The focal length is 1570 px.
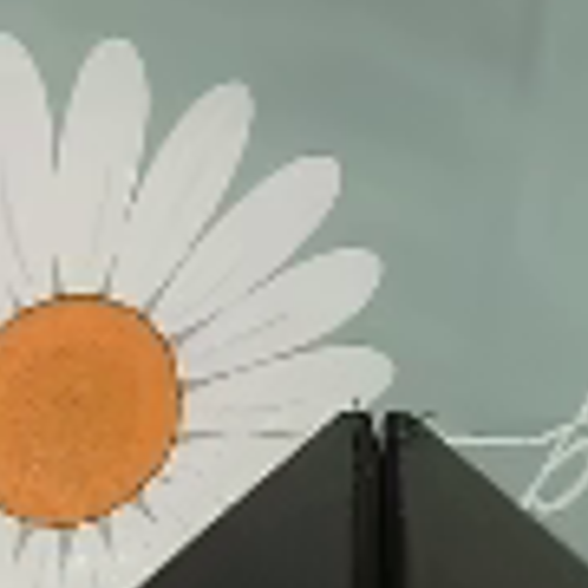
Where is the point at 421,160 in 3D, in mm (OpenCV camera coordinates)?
(23, -24, 280)

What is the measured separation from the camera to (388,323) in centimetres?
28.2

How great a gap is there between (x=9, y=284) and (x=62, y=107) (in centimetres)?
2.9

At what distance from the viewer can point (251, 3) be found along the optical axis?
26.1 centimetres

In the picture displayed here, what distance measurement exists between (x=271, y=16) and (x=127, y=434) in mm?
73

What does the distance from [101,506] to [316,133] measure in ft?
0.236

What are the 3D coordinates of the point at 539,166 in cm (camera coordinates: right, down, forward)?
(4.6, -2.4, 29.2)

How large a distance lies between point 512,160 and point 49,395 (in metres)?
0.096

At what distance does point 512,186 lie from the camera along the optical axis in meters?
0.290

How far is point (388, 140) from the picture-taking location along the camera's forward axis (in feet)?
0.907

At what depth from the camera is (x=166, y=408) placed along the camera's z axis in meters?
0.264

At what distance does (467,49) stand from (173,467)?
91 millimetres

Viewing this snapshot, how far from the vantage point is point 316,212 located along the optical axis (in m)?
0.272

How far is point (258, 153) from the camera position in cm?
26.5

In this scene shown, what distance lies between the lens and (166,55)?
10.05 inches

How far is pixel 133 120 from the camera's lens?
0.834ft

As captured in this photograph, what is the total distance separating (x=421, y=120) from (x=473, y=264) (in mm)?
29

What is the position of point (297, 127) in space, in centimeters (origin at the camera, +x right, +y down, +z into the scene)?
(0.1, -2.8, 26.8)
